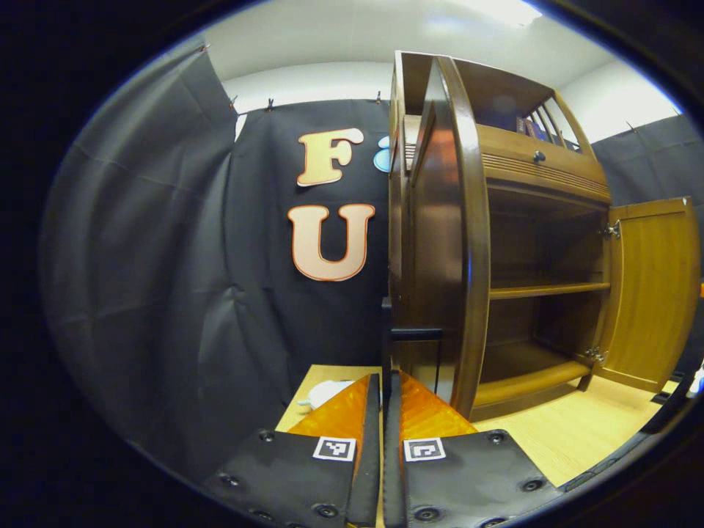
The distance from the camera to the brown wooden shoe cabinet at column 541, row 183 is 33 centimeters.
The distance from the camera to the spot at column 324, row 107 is 89 centimeters.
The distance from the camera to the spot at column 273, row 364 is 88 centimeters.
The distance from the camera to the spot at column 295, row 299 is 90 centimeters.
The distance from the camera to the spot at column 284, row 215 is 88 centimeters.
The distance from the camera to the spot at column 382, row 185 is 82 centimeters.
